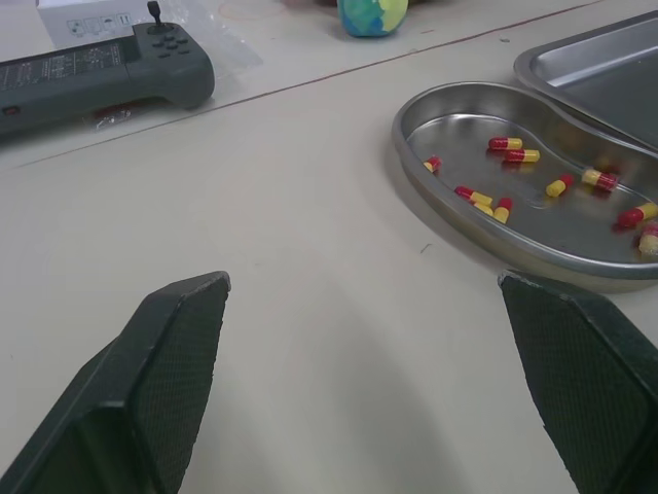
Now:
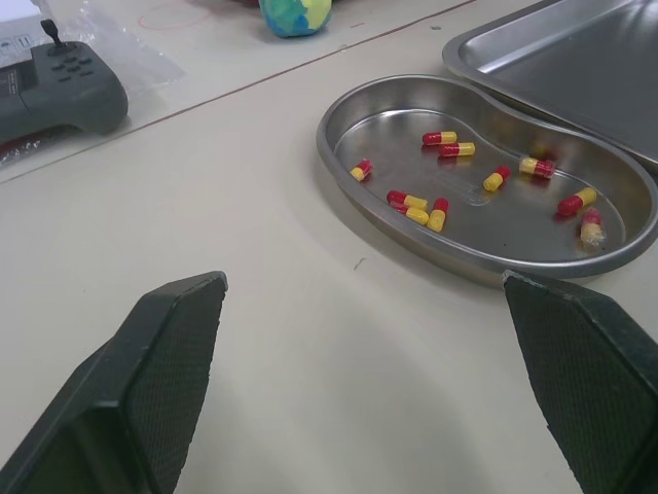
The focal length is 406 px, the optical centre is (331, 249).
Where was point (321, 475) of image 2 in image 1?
[389, 420]
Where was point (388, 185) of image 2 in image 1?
[455, 181]
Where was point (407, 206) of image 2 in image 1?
[474, 201]
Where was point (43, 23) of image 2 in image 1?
[149, 4]
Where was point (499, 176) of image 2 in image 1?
[562, 183]
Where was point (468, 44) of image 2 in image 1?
[539, 58]
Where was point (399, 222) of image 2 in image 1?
[467, 212]
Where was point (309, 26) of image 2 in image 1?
[383, 28]
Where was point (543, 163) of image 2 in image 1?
[606, 175]
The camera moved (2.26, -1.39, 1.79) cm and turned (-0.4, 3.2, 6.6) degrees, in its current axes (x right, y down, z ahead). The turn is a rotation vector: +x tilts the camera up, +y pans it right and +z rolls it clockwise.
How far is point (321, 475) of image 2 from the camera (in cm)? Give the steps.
Same point in image 1: (389, 420)
Lens distortion: small
Corrected for the turn = (389, 420) rotated by (0.4, -3.2, -6.6) degrees = (385, 409)
Disparity in y = 409 - 475 = -66 px
Pixels from centre = 409 - 249 = 160 px
Depth = (focal length * move down - pixels from centre * move ahead) / disparity = (406 * (-1.39) - 160 * 1.79) / (-66) = (-564.34 - 286.4) / (-66) = -850.74 / (-66) = 12.9 cm
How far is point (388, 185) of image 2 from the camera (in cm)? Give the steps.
Same point in image 1: (455, 181)
Lens distortion: small
Corrected for the turn = (455, 181) rotated by (0.4, -3.2, -6.6) degrees = (422, 167)
Disparity in x = 422 - 388 = 34 px
Pixels from centre = 422 - 331 = 91 px
Depth = (focal length * move right - pixels from centre * move ahead) / disparity = (406 * 2.26 - 91 * 1.79) / 34 = (917.56 - 162.89) / 34 = 754.67 / 34 = 22.2 cm
